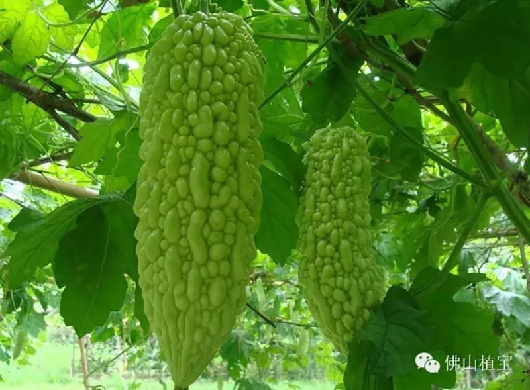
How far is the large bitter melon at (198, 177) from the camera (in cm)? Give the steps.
Edges: (195, 11), (195, 380)
Physical size ≈ 32.8 cm
Apparent size = 380 − 11 = 369 px
Focal length ≈ 650 px
Depth = focal length × physical size / apparent size = 650 × 32.8 / 369 = 57.8 cm
